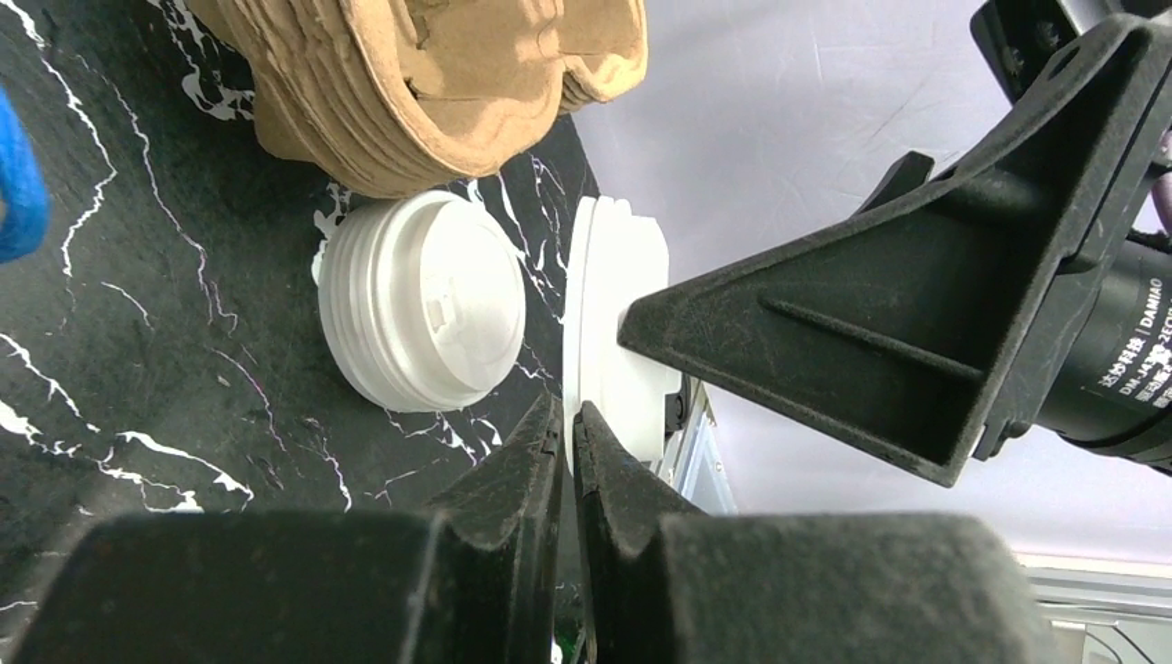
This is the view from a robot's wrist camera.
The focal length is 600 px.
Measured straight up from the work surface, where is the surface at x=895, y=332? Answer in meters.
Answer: It's 0.186 metres up.
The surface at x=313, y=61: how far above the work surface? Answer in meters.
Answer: It's 0.063 metres up.
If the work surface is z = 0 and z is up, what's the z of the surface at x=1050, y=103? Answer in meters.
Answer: It's 0.218 metres up.
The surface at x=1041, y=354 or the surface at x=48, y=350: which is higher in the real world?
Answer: The surface at x=1041, y=354 is higher.
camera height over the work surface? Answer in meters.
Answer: The camera is at 0.187 metres.
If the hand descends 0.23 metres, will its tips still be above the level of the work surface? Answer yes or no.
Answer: No
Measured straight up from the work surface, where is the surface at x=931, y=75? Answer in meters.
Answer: Its height is 0.220 metres.
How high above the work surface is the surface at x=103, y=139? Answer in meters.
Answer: Its height is 0.000 metres.
